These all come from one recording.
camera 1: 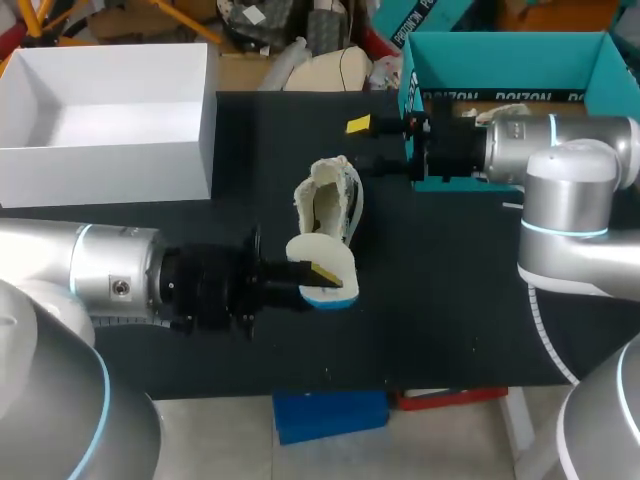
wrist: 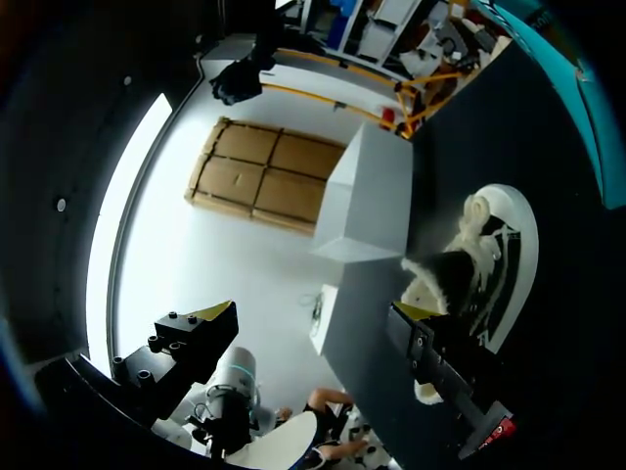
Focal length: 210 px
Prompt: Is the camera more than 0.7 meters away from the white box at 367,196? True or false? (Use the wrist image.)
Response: False

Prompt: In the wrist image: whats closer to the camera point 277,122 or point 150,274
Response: point 150,274

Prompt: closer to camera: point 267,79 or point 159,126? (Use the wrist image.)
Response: point 159,126

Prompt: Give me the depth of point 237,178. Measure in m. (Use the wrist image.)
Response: 1.47

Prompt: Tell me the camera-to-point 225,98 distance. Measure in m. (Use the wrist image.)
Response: 1.19

